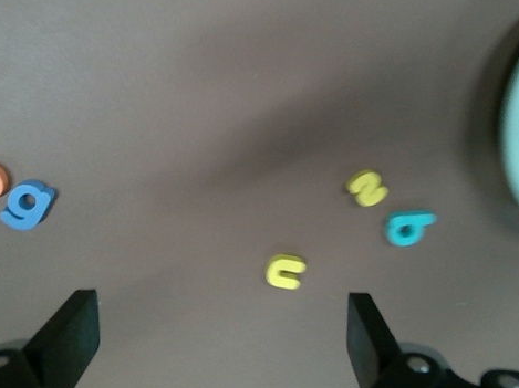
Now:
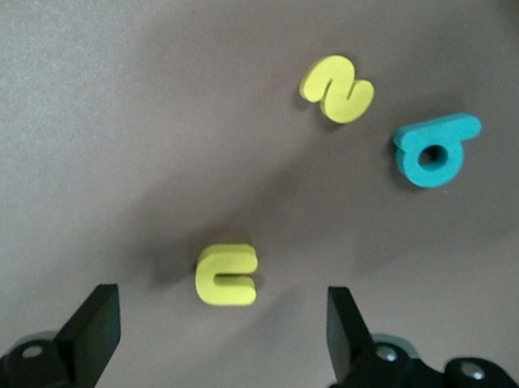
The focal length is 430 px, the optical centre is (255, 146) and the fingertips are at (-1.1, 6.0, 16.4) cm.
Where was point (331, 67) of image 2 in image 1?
[368, 178]
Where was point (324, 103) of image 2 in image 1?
[359, 194]
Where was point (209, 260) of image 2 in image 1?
[277, 262]
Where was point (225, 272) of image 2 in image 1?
[285, 270]
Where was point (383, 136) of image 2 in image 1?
[383, 215]
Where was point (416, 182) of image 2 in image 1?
[393, 242]
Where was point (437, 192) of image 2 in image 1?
[403, 249]
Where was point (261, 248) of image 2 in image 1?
[307, 260]
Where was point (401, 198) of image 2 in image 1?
[383, 248]
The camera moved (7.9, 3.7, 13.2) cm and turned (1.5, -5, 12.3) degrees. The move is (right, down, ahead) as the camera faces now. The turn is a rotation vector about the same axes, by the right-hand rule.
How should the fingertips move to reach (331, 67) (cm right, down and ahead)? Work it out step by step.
Same point in image 1: (368, 178)
Lens distortion: small
With the camera's turn undone = (368, 178) rotated by (-1.5, 5, -12.3) degrees = (415, 161)
Disparity in y = 161 - 67 = 94 px
Pixels from centre = 161 - 146 = 15 px
Depth = (focal length * move down - pixels from centre * move ahead) / disparity = (430 * 3.7 - 15 * 13.2) / 94 = (1591 - 198) / 94 = 1393 / 94 = 14.8 cm
Right of the camera = (x - centre x) * depth / focal length = (331 - 255) * 14.8 / 430 = 2.6 cm
Down from the camera = (y - centre y) * depth / focal length = (67 - 146) * 14.8 / 430 = -2.7 cm
From the fingertips = (right, down, depth) - fingertips = (2.6, -2.7, 14.8) - (-1.1, 6.0, 16.4) = (3.7, -8.7, -1.6) cm
Between the fingers? no
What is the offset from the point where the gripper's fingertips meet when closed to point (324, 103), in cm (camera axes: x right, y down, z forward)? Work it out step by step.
Same point in image 1: (359, 194)
Lens distortion: small
With the camera's turn undone = (359, 194) rotated by (-1.5, 5, -12.3) degrees = (409, 179)
Disparity in x = 409 - 324 = 85 px
Pixels from centre = 409 - 255 = 154 px
Depth = (focal length * move right - pixels from centre * move ahead) / disparity = (430 * 7.9 - 154 * 13.2) / 85 = (3397 - 2032.8) / 85 = 1364.2 / 85 = 16.0 cm
Right of the camera = (x - centre x) * depth / focal length = (324 - 255) * 16.0 / 430 = 2.6 cm
Down from the camera = (y - centre y) * depth / focal length = (103 - 146) * 16.0 / 430 = -1.6 cm
From the fingertips = (right, down, depth) - fingertips = (2.6, -1.6, 16.0) - (-1.1, 6.0, 16.4) = (3.7, -7.6, -0.4) cm
Between the fingers? no
